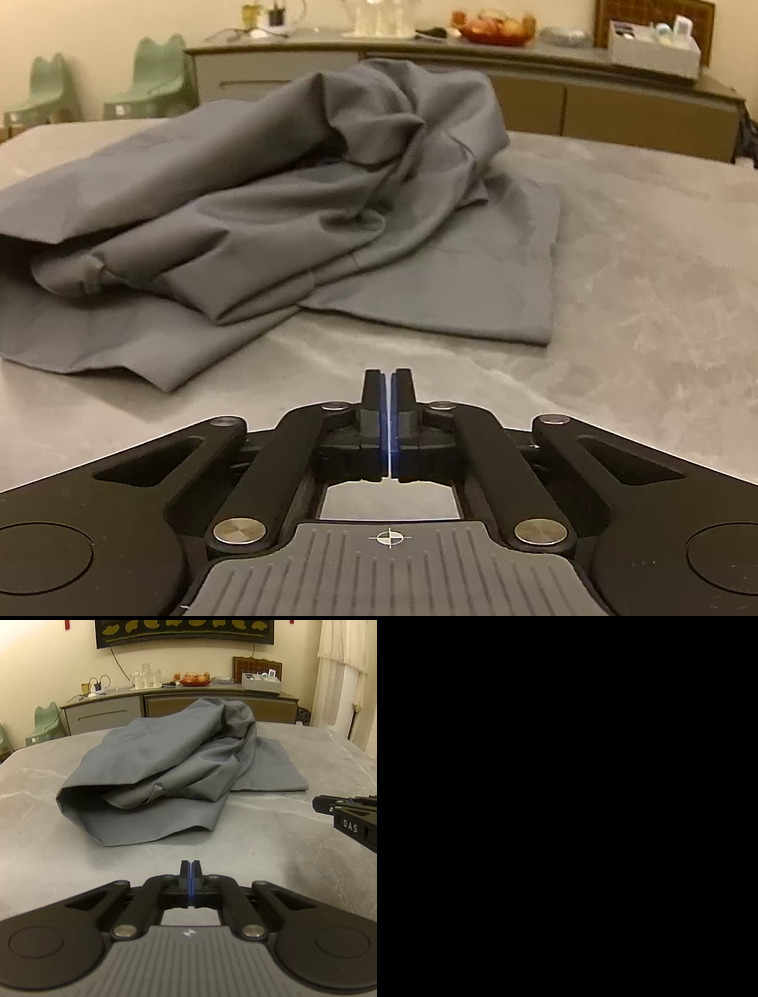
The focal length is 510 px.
Q1. I'm trying to tell which is farther from the camera, the spot at (590, 161) or the spot at (131, 226). Reply in plain English.
A1. Out of the spot at (590, 161) and the spot at (131, 226), the one further from the camera is the spot at (590, 161).

Q2. Compute the depth of the garment at (263, 233) in camera coordinates. Report lengths in centimetres. Reply in plain English.
A2. The camera sees the garment at (263, 233) at a depth of 29 centimeters.

Q3. Which of the spot at (390, 315) and the spot at (505, 447) is at the greater distance from the camera? Reply in plain English.
A3. Given the spot at (390, 315) and the spot at (505, 447), the farther one from the lens is the spot at (390, 315).

Q4. depth check: the spot at (61, 48) vs the spot at (714, 356), which is farther
Reply in plain English.
A4. In this photo, of the spot at (61, 48) and the spot at (714, 356), the more distant one is the spot at (61, 48).

Q5. If you stretched a string from the garment at (263, 233) straight to the spot at (505, 447), how long would it be, in centimetres? Reply in plain English.
A5. Straight-line distance, the garment at (263, 233) to the spot at (505, 447): 24 centimeters.

Q6. what is distance of the spot at (605, 352) to the camera
Report lengths in centimetres. Reply in plain English.
A6. The range from the camera to the spot at (605, 352) is 28 centimeters.

Q7. how far apart the spot at (605, 352) and the spot at (714, 356)
Report lengths in centimetres. Reply in plain English.
A7. Measured point to point, the spot at (605, 352) and the spot at (714, 356) are 8 centimeters apart.

